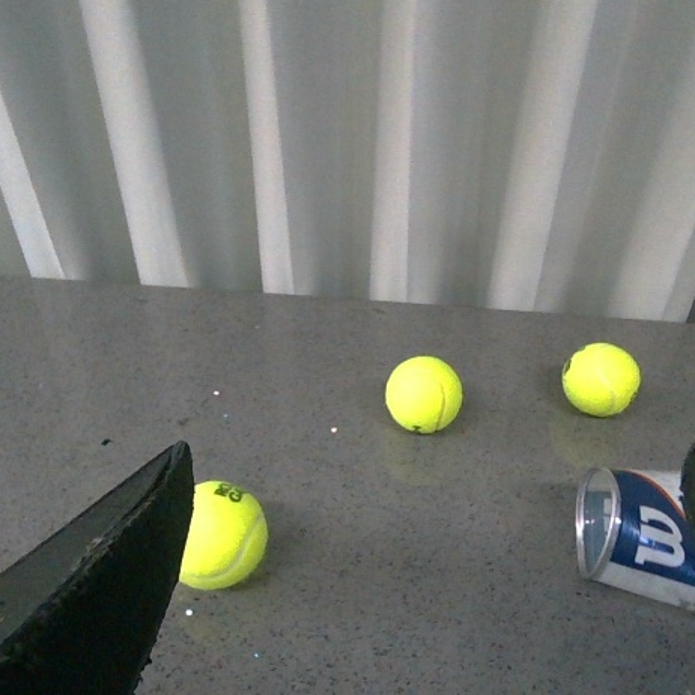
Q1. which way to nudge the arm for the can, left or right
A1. right

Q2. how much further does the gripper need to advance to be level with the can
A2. 18.1cm

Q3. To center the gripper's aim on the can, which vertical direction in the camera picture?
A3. down

